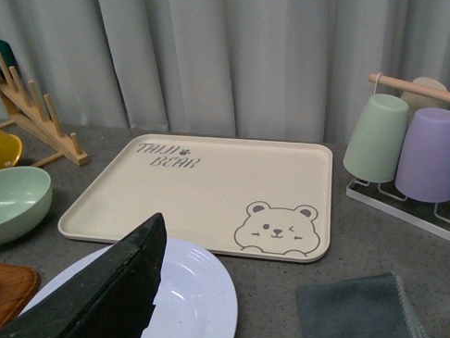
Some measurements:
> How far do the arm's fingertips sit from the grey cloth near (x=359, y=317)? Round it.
Approximately 0.34 metres.
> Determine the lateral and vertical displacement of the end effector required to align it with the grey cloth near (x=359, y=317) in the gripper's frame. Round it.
Right: 0.08 metres; down: 0.29 metres.
